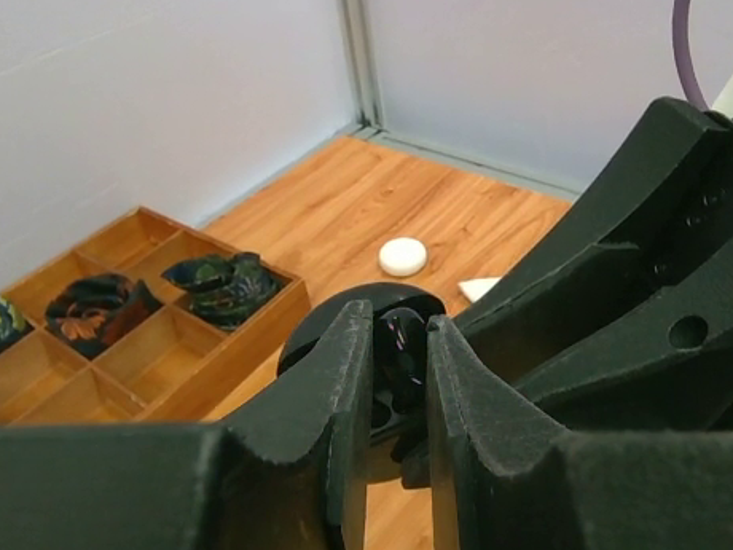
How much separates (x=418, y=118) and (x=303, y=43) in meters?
0.20

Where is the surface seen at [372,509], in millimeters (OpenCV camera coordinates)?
(4, 167, 453)

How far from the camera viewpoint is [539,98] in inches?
29.70

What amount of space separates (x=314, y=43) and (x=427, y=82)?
0.16 m

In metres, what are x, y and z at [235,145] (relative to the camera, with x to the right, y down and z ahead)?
(-0.169, -0.166, 0.805)

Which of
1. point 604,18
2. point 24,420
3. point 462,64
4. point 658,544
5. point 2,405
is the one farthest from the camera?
point 462,64

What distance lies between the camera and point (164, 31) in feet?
2.22

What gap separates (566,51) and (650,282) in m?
0.59

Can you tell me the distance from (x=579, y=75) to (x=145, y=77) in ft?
1.60

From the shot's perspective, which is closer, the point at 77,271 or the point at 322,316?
the point at 322,316

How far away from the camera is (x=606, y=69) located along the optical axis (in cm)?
67.5

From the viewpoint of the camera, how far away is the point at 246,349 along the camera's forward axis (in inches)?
21.85

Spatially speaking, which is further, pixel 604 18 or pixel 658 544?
pixel 604 18

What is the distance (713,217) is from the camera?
0.17 m

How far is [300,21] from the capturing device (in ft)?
2.65

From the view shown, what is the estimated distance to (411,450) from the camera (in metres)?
0.16

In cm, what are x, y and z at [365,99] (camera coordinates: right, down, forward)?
(-0.1, -26.6, 93.4)

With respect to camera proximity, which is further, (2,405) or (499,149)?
(499,149)

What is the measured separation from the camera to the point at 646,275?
18.5 cm

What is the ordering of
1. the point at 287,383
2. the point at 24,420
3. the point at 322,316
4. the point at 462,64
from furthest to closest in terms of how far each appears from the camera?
the point at 462,64, the point at 24,420, the point at 322,316, the point at 287,383

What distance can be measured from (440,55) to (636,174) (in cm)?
69.8

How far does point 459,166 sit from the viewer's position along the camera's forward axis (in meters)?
0.85

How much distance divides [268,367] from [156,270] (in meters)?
0.17
